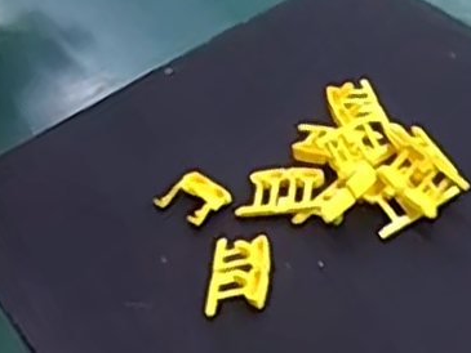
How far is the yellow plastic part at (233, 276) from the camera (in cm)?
43.7
